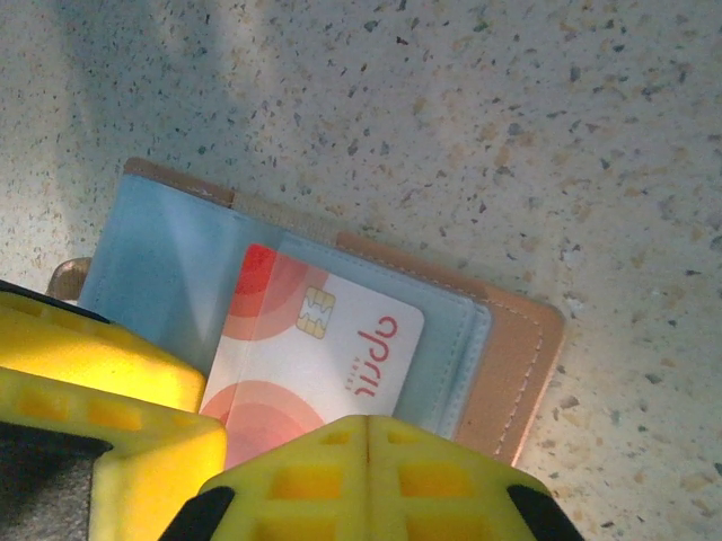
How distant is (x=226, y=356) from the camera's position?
12.1cm

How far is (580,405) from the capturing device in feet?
0.290

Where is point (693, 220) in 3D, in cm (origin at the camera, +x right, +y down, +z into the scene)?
(6.1, -1.0, 8.1)

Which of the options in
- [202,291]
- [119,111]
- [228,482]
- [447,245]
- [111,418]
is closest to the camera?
[228,482]

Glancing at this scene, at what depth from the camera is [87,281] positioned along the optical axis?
0.157 metres

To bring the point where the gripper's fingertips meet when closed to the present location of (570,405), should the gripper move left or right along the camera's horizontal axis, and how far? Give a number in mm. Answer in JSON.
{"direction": "right", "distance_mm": 41}

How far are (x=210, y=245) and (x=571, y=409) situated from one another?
102 millimetres

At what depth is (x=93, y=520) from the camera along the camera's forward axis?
70 mm

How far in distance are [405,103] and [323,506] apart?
9.5 centimetres

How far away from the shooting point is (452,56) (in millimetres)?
108

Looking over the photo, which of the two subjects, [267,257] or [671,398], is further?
[267,257]

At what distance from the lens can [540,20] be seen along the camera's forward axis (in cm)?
9.8

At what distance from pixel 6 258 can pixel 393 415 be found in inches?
9.13

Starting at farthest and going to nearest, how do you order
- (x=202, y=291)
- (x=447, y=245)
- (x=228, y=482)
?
1. (x=202, y=291)
2. (x=447, y=245)
3. (x=228, y=482)

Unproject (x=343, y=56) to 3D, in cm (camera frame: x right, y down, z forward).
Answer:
(-0.5, -6.2, 12.5)

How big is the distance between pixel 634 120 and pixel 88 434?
4.61 inches

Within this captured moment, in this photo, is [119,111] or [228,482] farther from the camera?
[119,111]

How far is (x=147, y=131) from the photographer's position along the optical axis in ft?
0.558

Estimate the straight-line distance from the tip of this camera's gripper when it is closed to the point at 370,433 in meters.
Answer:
0.014

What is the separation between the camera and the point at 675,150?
83 millimetres

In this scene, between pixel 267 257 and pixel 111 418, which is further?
pixel 267 257

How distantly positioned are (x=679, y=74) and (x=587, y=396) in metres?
0.065

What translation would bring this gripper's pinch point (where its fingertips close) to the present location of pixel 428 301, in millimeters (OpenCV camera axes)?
(13, -29, 2)

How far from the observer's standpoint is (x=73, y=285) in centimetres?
17.7

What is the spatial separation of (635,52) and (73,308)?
155 millimetres

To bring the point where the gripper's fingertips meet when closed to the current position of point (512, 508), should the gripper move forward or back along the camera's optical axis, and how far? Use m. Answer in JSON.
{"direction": "back", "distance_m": 0.036}

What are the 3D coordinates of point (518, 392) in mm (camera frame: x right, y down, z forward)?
(31, 24, 89)
